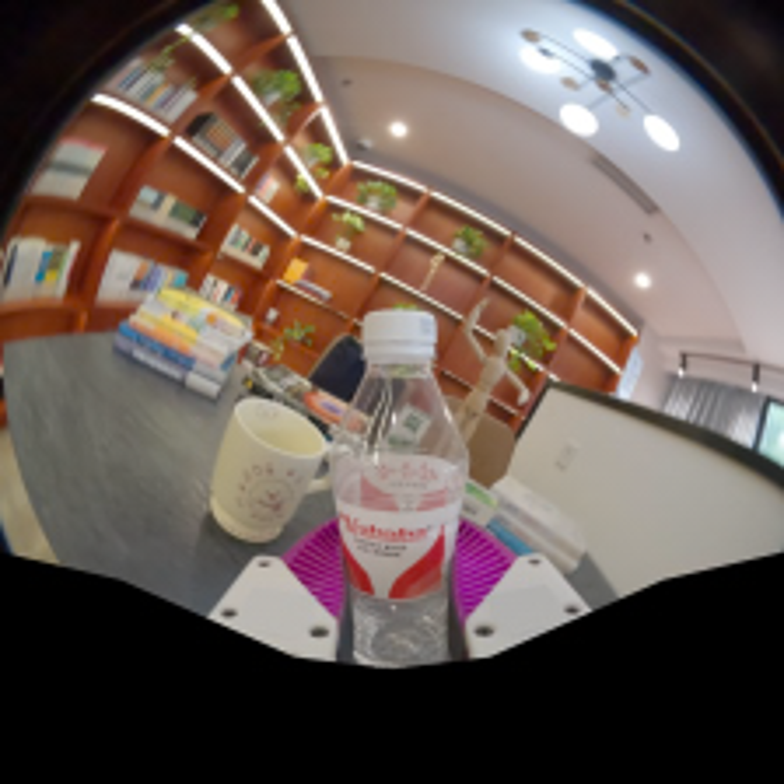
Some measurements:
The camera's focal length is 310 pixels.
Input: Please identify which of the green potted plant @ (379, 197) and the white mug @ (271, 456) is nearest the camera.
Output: white mug
